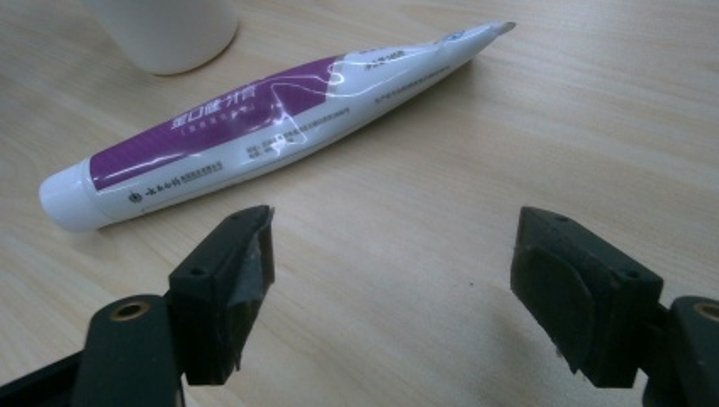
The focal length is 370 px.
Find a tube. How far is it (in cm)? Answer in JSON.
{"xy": [255, 119], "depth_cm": 15.1}
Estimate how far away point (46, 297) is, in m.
0.153
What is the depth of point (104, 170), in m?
0.145
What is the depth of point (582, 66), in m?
0.164
